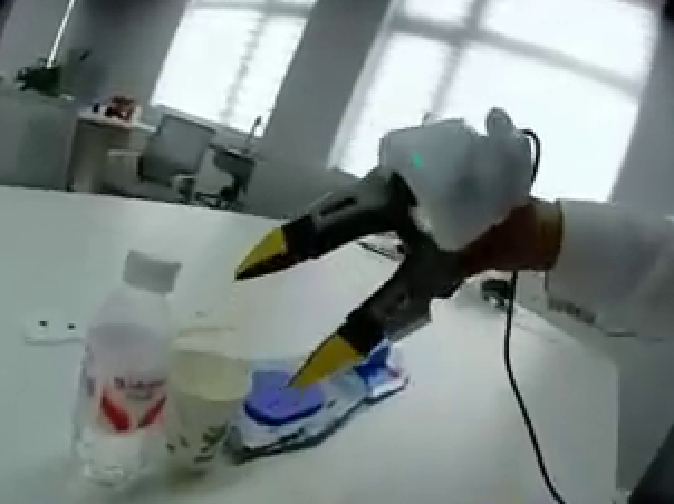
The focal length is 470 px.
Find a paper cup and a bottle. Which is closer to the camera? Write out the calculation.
Paper cup: pixel (208, 389), depth ≈ 35.5 cm
Bottle: pixel (130, 328), depth ≈ 26.2 cm
Compare the depths: 26.2 < 35.5
Answer: bottle
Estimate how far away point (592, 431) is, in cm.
77.3
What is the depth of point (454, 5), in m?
2.392
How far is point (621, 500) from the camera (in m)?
0.839
